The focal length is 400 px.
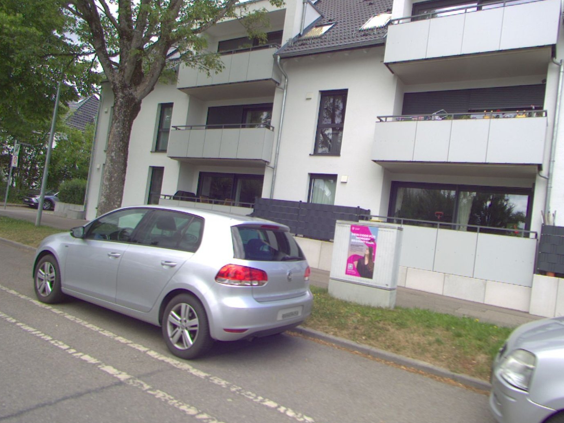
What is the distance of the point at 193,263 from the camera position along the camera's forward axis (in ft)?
13.4

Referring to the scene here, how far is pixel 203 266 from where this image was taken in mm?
4026

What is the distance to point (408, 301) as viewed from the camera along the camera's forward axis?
861cm

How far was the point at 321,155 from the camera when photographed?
1394 centimetres

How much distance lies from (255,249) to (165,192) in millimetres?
14710

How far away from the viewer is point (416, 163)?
36.0 ft

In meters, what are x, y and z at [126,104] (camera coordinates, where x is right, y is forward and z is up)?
(-3.85, 10.33, 2.56)

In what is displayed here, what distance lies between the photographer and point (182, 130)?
702 inches

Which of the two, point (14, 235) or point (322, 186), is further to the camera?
point (322, 186)

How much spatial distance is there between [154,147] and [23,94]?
5.11 m

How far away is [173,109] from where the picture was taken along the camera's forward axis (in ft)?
59.9

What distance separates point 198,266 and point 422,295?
7.12 m

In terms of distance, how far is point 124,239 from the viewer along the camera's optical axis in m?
4.90

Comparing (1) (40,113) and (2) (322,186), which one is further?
(1) (40,113)

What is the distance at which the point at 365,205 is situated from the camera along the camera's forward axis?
41.2ft

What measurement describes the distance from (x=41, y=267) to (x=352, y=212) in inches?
319

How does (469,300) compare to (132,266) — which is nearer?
(132,266)

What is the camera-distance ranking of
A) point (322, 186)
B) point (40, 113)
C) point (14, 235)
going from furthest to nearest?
point (40, 113)
point (322, 186)
point (14, 235)

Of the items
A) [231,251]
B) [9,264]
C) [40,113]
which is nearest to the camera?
[231,251]

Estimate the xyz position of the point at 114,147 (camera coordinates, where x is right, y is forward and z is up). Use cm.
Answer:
(-407, 1016, 150)

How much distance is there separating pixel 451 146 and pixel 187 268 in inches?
337

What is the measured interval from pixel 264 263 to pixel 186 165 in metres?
14.6

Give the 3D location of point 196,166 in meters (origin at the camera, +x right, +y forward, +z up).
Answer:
(-3.76, 18.25, 1.94)
